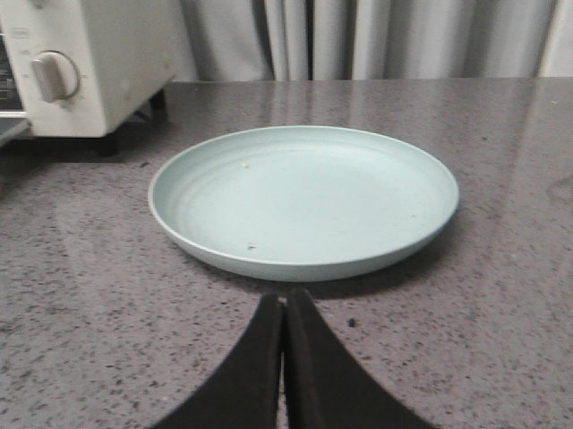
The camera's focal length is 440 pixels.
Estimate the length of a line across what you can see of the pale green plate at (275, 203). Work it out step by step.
Physical size ≈ 18.5 cm
Edge pixels: (149, 203), (457, 203)
Size in the image = 457 - 149 = 308 px
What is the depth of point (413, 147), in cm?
33.6
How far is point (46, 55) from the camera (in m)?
0.331
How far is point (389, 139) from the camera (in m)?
0.353
